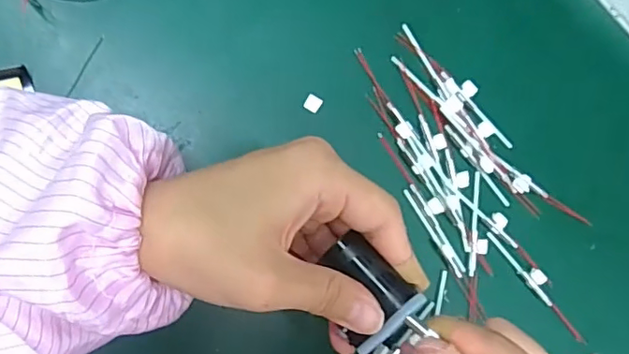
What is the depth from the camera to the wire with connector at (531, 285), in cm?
32.7
